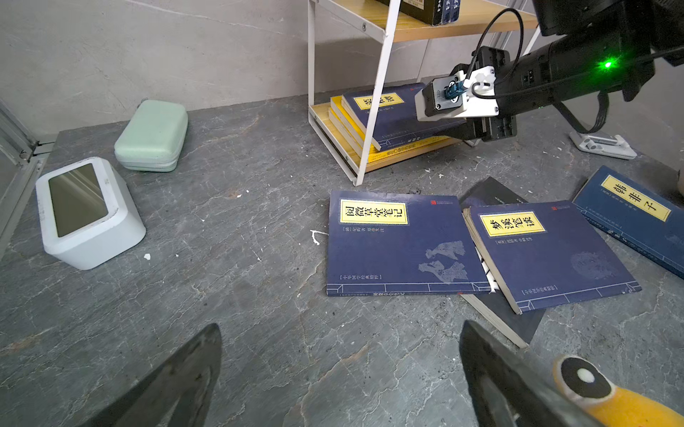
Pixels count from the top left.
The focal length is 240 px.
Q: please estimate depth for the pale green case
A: about 14.0 inches
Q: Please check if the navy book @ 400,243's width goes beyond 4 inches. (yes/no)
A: yes
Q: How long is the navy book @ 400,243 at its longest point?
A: about 7.4 inches
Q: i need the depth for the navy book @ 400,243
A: about 12.4 inches
